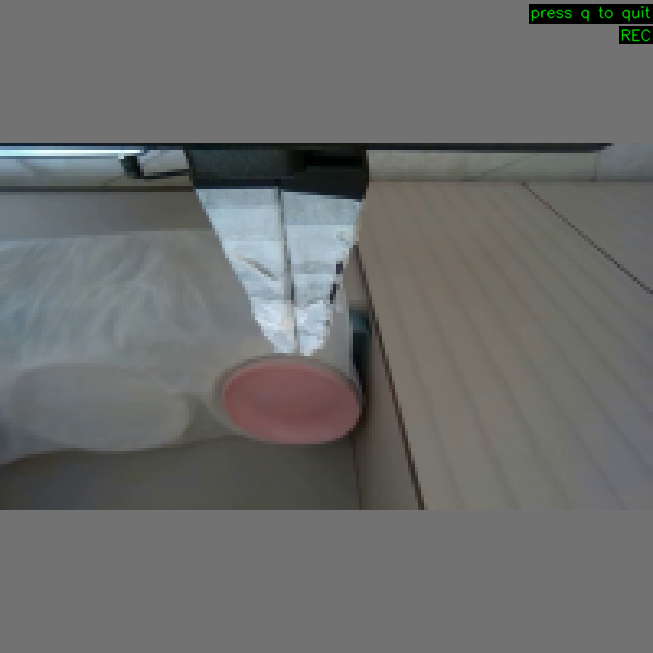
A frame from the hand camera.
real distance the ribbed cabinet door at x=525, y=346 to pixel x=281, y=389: 316 mm.
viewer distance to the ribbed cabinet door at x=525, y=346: 373 mm.
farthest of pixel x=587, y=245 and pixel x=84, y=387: Pixel x=587, y=245.
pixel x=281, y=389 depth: 473 mm.
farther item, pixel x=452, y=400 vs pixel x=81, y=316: Pixel x=81, y=316.
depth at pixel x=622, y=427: 310 mm.
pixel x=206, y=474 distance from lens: 608 mm.
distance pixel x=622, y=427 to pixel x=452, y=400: 162 mm.
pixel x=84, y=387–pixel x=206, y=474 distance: 276 mm.
